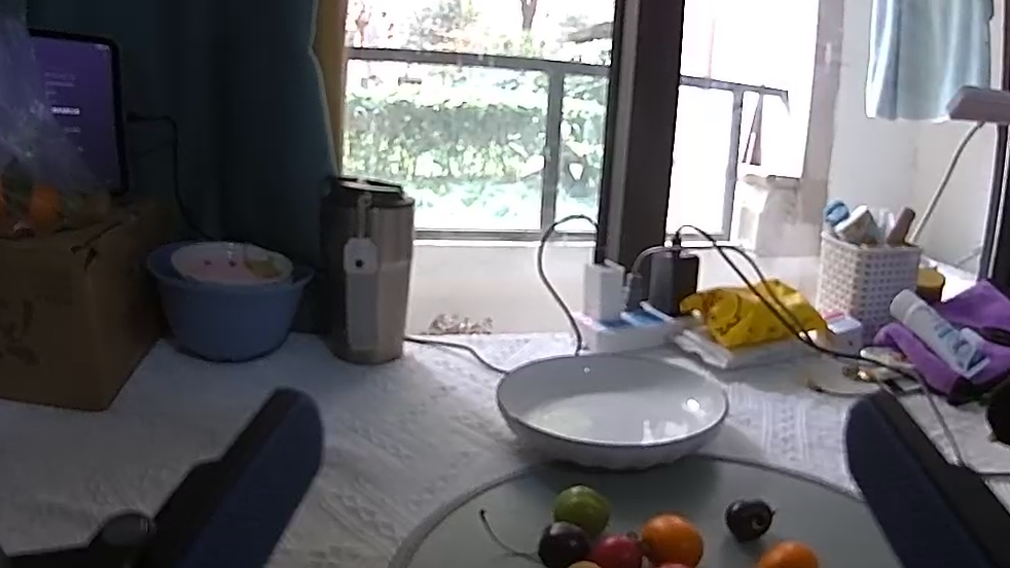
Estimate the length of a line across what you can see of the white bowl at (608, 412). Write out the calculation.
Real size ≈ 17.5 cm
Edge pixels: (501, 412), (727, 412)
Apparent size = 727 - 501 = 226 px
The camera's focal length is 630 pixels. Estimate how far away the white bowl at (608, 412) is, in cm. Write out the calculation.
Distance = focal length · real size / apparent size = 630 · 17.5 / 226 = 48.8 cm
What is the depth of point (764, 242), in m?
2.436
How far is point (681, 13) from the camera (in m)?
0.740
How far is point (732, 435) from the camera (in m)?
0.478
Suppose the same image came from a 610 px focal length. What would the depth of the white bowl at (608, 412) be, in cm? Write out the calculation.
Distance = focal length · real size / apparent size = 610 · 17.5 / 226 = 47.2 cm
